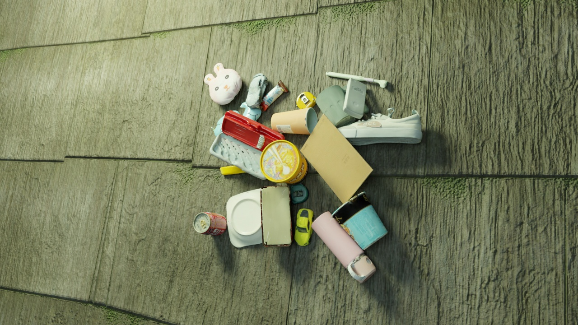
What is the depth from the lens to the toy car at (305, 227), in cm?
116.2
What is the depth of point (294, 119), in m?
1.182
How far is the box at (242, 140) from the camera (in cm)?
124.7
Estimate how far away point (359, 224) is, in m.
1.014
